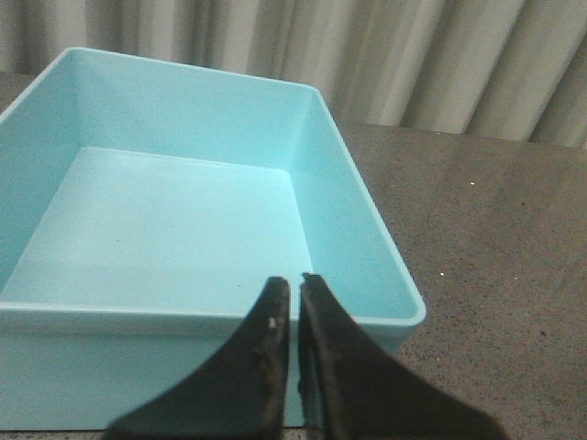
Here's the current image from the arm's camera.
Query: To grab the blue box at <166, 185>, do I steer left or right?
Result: Hmm, left.
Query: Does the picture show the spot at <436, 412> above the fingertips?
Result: No.
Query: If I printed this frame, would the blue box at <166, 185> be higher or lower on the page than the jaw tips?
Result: In the frame, the blue box at <166, 185> appears higher than the jaw tips.
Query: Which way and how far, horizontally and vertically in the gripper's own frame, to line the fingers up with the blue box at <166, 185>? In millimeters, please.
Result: The gripper should go 115 millimeters left and 63 millimeters down.
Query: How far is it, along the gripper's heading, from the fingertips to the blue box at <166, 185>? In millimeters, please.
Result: Looks like 308 millimeters.
